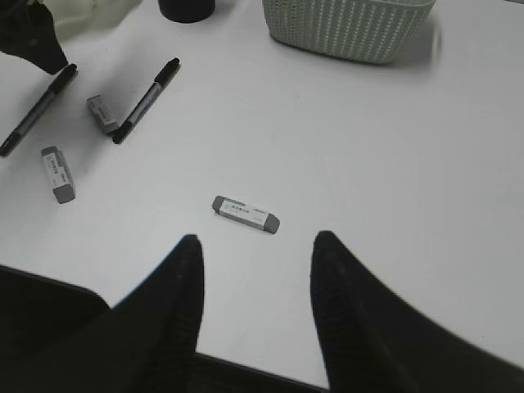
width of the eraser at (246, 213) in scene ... 1.8 cm
